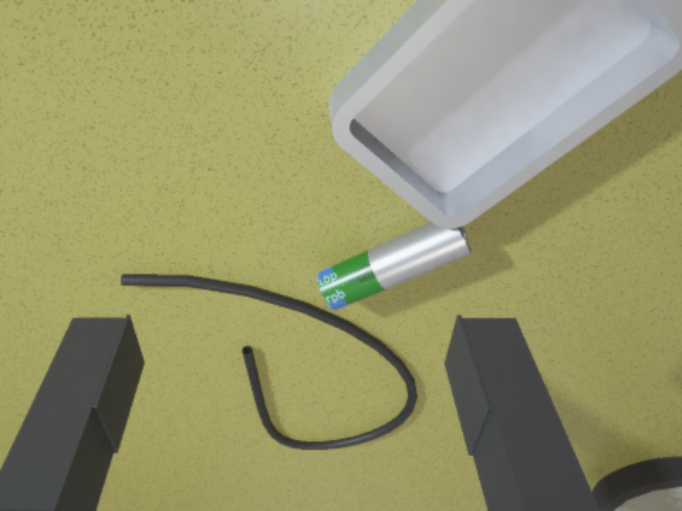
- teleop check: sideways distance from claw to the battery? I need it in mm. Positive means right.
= +44
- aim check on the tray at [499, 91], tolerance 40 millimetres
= nope
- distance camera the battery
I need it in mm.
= 234
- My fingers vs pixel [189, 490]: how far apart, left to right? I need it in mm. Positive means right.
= -88
